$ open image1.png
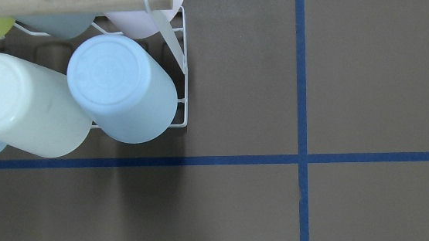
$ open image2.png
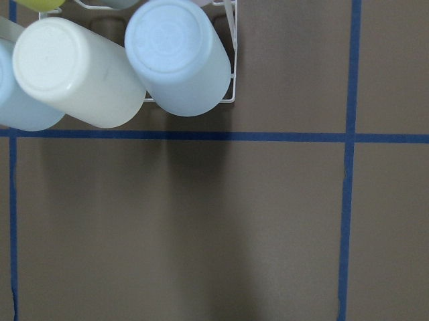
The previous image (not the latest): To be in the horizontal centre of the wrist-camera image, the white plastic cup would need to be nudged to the right.
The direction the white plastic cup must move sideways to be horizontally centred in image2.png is right.
